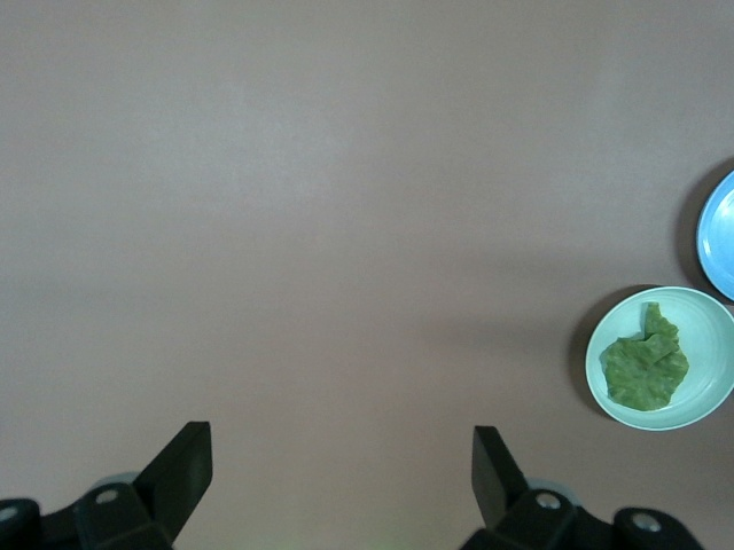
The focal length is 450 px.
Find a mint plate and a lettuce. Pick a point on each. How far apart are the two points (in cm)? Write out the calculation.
Mint plate: at (707, 332), depth ≈ 58.2 cm
Lettuce: at (645, 369), depth ≈ 59.2 cm
Offset in the image plane ≈ 9.1 cm
Depth offset = 59.2 − 58.2 = 1.0 cm
Distance = √(offset in the image plane² + depth offset²) = √(9.1² + 1.0²) = 9.2 cm
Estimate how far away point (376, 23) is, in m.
0.548
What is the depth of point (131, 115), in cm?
58.5
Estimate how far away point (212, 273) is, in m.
0.617
